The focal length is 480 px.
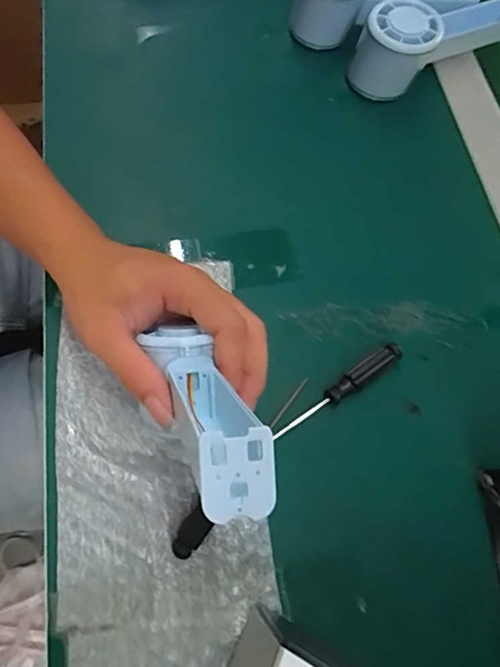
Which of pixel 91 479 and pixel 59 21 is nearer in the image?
pixel 91 479

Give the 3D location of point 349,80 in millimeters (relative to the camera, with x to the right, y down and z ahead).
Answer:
(83, -220, 409)

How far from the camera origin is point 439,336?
1.190ft

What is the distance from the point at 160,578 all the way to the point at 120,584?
23 mm

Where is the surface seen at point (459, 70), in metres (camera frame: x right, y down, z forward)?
(0.178, -0.232, 0.431)

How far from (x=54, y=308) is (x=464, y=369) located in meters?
0.285

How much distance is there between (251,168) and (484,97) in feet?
0.681

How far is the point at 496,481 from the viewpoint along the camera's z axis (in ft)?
1.070

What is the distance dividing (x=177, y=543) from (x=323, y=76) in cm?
38.7

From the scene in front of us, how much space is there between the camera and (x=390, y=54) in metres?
0.365

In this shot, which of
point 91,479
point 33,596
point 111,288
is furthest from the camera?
point 33,596

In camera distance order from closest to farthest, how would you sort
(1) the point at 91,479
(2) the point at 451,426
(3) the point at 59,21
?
(1) the point at 91,479 < (2) the point at 451,426 < (3) the point at 59,21

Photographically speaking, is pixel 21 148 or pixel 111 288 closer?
pixel 111 288

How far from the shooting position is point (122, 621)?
0.280m

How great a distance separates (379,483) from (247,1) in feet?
1.445

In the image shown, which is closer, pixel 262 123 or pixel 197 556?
pixel 197 556

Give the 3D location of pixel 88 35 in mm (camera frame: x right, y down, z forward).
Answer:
(-165, -308, 437)

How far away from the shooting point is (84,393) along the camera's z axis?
30.2 centimetres

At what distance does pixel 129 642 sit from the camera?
27.8cm

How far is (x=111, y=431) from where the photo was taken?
302 millimetres

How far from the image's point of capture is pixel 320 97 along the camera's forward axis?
0.427 meters

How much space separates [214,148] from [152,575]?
38.3cm

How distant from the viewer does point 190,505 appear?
0.978 ft
